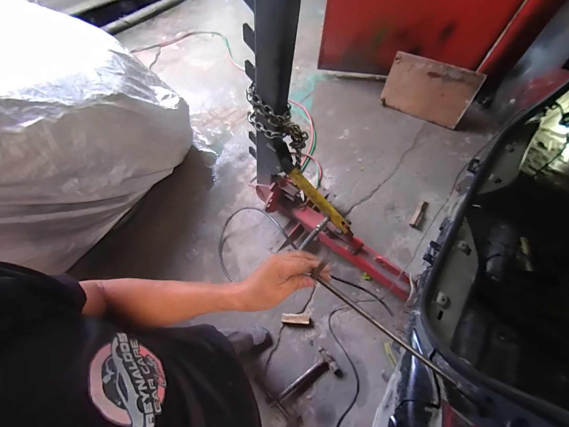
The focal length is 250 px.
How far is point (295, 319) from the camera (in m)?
1.281
